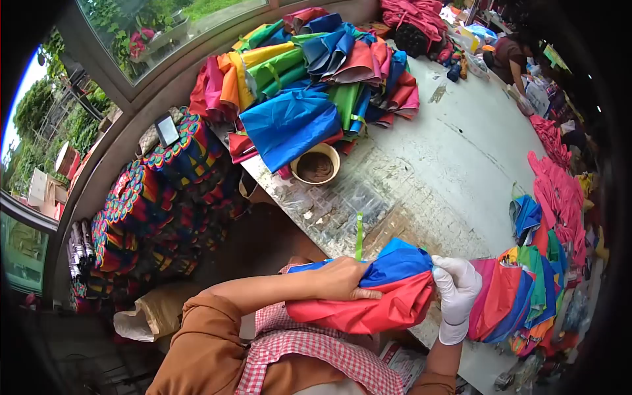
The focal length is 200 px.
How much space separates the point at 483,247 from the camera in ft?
1.711

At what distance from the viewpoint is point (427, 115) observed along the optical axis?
726mm

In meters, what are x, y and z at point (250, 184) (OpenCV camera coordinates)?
(-0.254, -0.080, 0.838)

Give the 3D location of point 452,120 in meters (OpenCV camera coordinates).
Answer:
(0.674, -0.392, 0.721)

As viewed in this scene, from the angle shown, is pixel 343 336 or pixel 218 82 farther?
pixel 218 82

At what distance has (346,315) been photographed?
0.291 m

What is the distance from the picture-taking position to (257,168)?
2.207 feet

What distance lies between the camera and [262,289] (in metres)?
0.320

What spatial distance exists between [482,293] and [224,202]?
4.108 feet

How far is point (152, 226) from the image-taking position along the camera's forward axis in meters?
0.688

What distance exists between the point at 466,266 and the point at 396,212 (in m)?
0.404

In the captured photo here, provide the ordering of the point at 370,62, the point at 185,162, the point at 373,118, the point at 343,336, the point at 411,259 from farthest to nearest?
the point at 373,118
the point at 185,162
the point at 370,62
the point at 343,336
the point at 411,259

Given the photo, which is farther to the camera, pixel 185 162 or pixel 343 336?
pixel 185 162

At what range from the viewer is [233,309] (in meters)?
0.282

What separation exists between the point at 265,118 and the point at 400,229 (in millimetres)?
533

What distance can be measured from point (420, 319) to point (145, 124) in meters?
1.001

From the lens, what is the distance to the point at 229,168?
867 millimetres

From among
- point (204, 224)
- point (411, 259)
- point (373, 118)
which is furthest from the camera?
point (204, 224)

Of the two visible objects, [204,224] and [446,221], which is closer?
[446,221]

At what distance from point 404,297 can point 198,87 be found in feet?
2.805

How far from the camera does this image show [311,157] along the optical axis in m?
0.621

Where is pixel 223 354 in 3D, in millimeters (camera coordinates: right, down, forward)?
(-96, 169, 163)

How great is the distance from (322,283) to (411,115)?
2.443 feet
